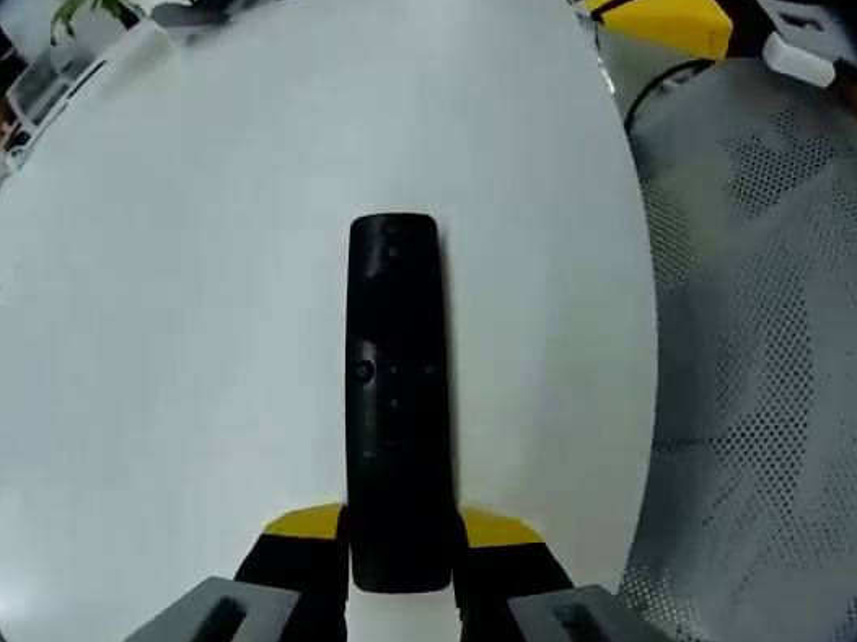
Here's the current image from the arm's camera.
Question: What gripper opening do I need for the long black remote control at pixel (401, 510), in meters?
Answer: 0.035 meters

